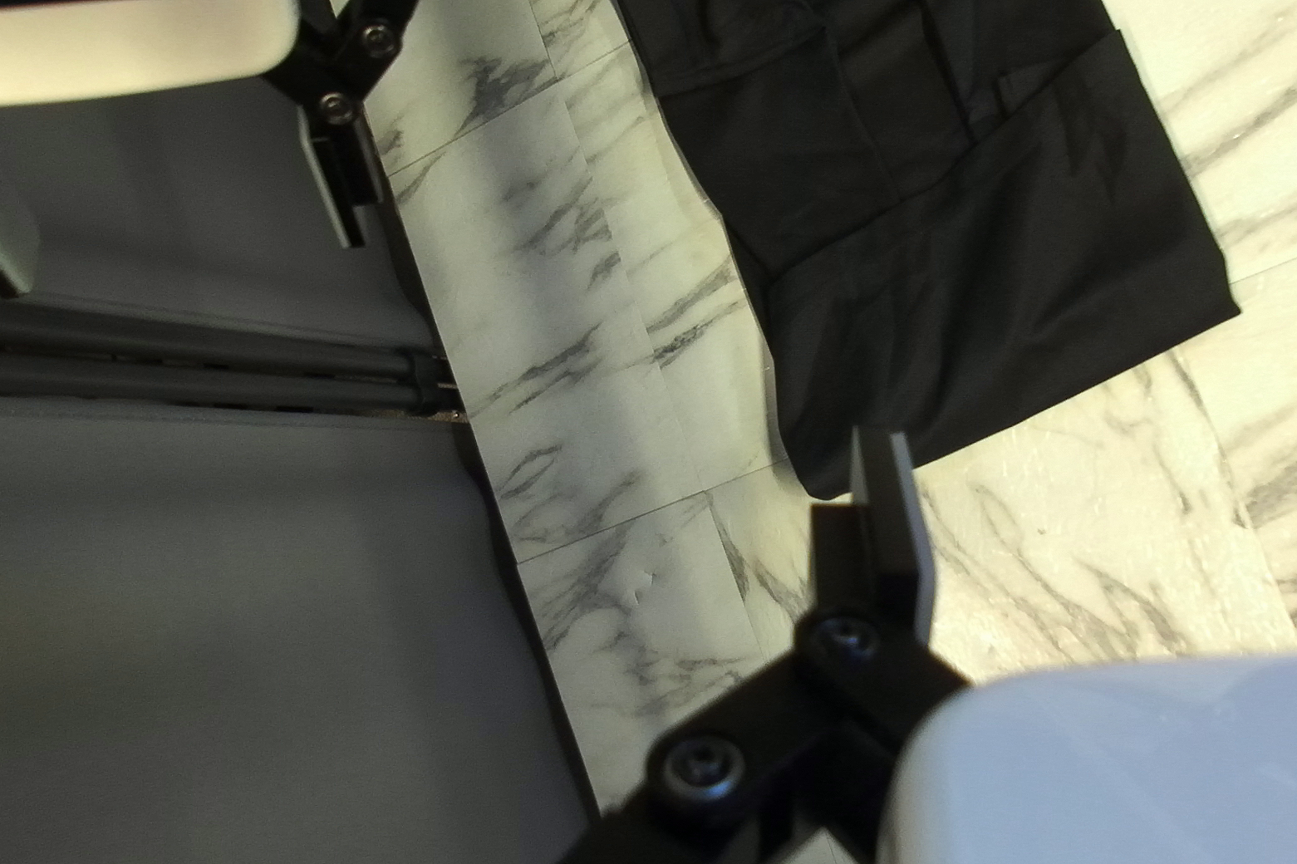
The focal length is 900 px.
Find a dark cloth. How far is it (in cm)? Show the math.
Location: (921, 138)
Opposite edges: (732, 246), (1143, 91)
Size in pixels = √((1143 − 732)² + (246 − 91)²) = 439 px
Actual size ≈ 25.9 cm
Distance = focal length × actual size ÷ size in pixels = 900 × 25.9 ÷ 439 = 53.1 cm
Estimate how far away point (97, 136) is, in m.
0.499
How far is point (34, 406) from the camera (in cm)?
41.1
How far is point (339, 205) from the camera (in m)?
0.260
